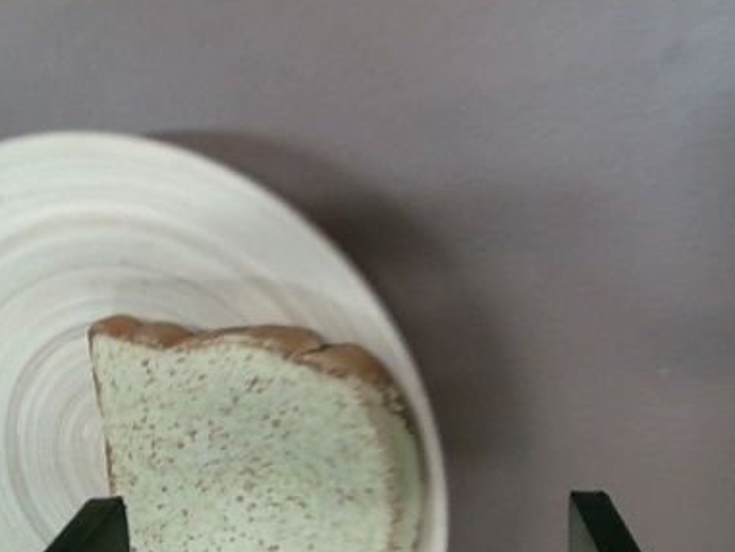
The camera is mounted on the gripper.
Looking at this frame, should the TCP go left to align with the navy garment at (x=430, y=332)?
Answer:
I don't see any navy garment in this image.
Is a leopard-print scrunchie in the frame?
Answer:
no
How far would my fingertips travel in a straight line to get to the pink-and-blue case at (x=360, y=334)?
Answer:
This photo doesn't show any pink-and-blue case.
